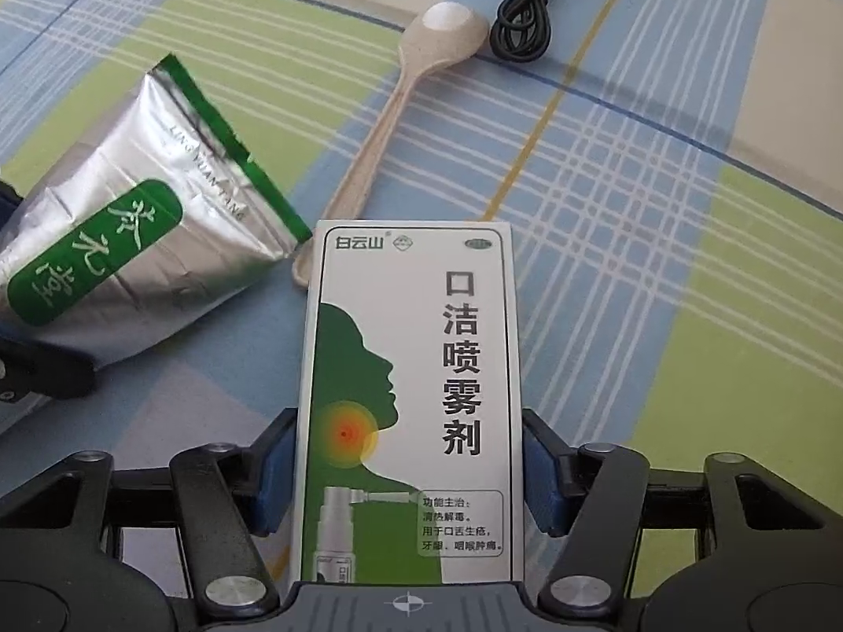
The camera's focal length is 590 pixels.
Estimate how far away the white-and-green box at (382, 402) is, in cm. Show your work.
True size ≈ 4.9 cm
Endpoints: (300, 402), (520, 403)
Apparent size = √((520 - 300)² + (403 - 402)²) = 220 px
Depth = focal length × true size / apparent size = 590 × 4.9 / 220 = 13.1 cm
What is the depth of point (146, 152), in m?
0.170
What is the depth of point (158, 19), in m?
0.273
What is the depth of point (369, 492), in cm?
12.1
